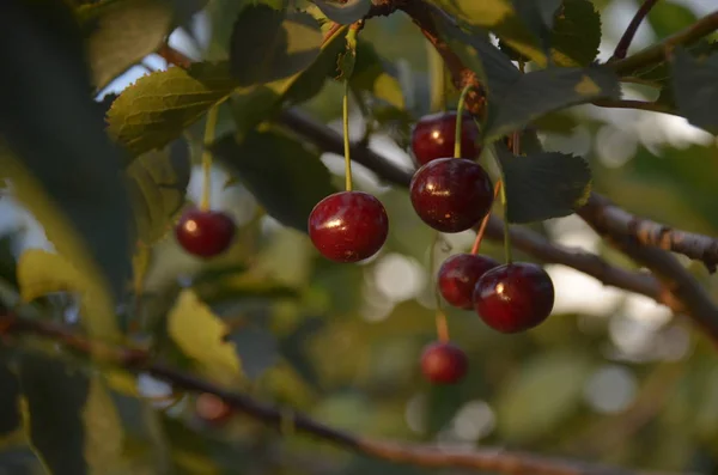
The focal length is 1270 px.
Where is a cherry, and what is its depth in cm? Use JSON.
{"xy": [513, 297], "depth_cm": 32.2}
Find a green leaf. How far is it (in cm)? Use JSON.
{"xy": [548, 96], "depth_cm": 25.4}
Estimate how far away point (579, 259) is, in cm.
40.0
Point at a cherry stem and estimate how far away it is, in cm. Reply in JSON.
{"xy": [346, 135], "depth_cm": 32.9}
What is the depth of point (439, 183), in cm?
30.1
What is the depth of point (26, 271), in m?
0.427
